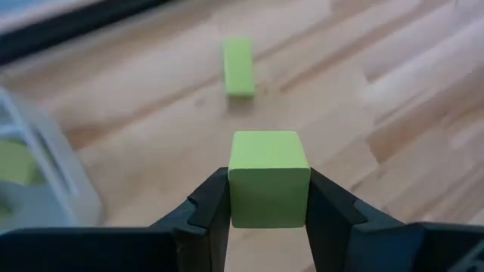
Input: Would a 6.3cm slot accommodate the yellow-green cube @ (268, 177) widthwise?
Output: yes
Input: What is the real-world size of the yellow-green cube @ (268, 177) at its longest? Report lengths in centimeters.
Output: 4.3cm
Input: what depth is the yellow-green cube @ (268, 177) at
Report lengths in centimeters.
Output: 8.9cm
